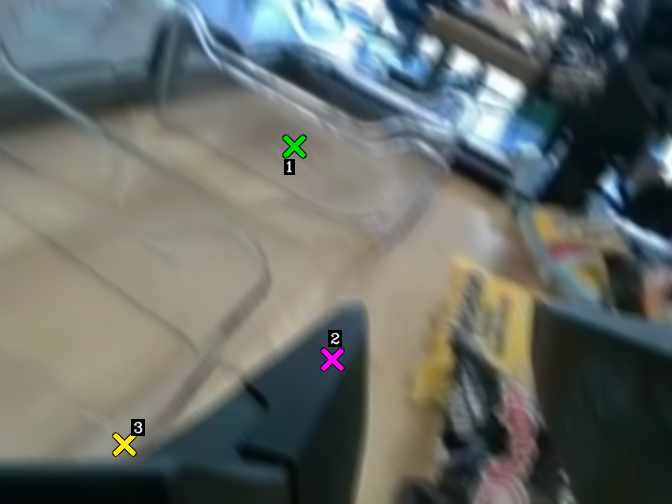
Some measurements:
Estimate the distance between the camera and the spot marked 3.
28.1 cm
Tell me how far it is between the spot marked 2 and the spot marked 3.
22.7 cm
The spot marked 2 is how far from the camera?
8.2 cm
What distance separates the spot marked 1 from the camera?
62.1 cm
